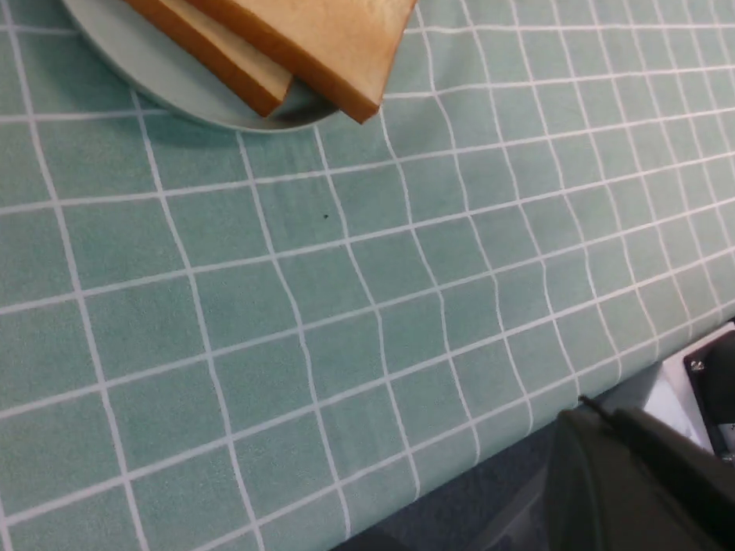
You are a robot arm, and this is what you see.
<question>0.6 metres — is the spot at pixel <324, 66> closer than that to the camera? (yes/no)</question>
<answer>yes</answer>
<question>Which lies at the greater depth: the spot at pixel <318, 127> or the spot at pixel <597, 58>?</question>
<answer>the spot at pixel <597, 58></answer>
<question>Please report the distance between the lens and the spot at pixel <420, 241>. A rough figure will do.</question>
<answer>roughly 0.42 metres</answer>
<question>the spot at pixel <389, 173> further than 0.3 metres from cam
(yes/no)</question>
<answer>yes</answer>
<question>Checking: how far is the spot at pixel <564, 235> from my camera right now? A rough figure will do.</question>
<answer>roughly 0.49 metres</answer>
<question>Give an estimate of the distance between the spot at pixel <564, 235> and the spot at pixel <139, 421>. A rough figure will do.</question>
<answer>roughly 0.31 metres</answer>
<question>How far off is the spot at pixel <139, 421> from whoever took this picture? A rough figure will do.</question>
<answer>roughly 0.30 metres</answer>
